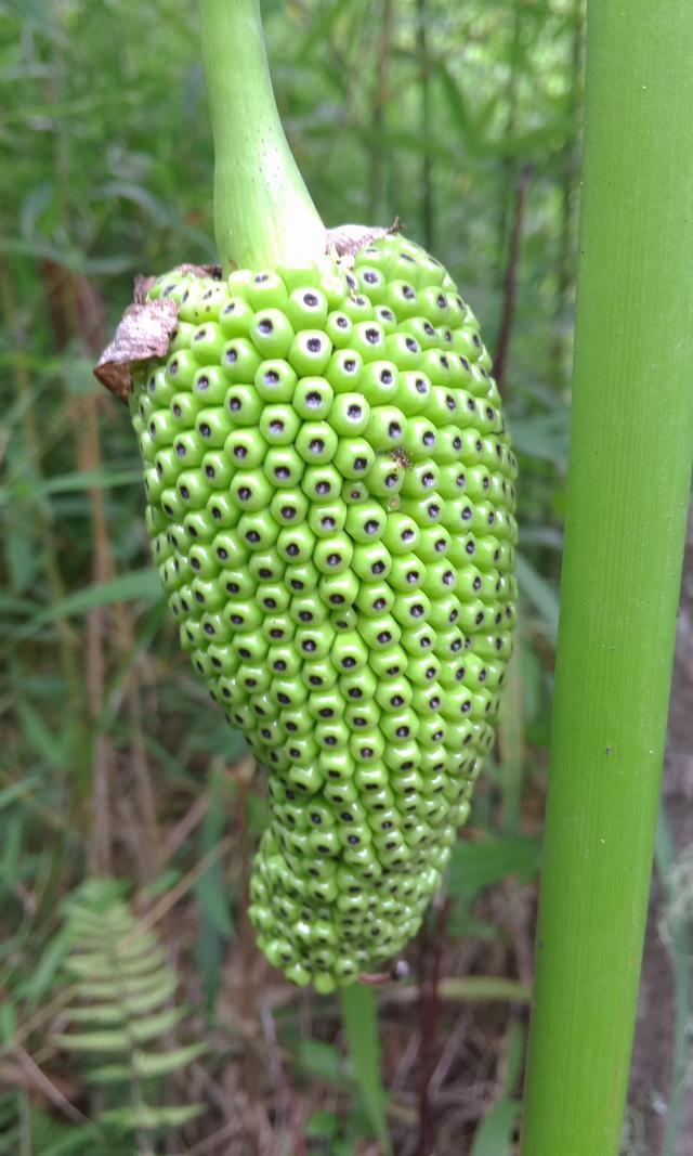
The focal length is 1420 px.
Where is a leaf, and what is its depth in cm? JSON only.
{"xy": [99, 598], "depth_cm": 61.8}
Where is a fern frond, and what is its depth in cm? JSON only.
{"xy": [122, 1010], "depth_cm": 63.2}
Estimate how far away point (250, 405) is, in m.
0.40
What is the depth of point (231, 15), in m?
0.40
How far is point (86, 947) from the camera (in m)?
0.66
